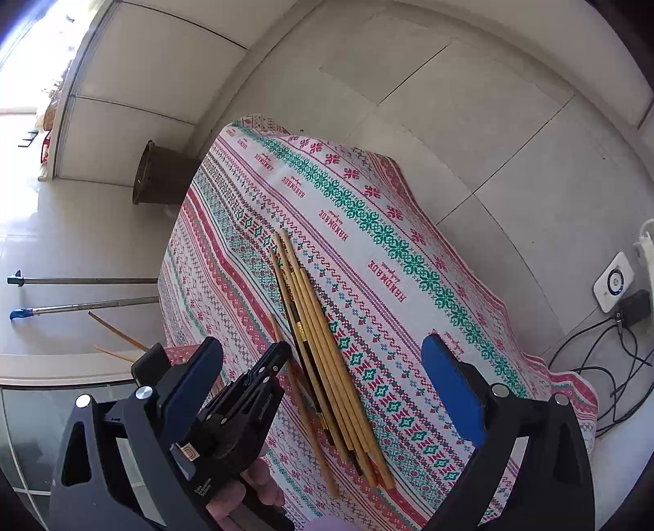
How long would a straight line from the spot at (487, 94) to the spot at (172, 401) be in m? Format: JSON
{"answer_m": 0.593}
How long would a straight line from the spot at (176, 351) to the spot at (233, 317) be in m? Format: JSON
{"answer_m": 0.119}
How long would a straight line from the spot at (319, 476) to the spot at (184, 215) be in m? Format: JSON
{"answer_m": 0.479}
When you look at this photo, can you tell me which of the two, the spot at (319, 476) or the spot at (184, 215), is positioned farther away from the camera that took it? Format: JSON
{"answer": "spot at (184, 215)"}
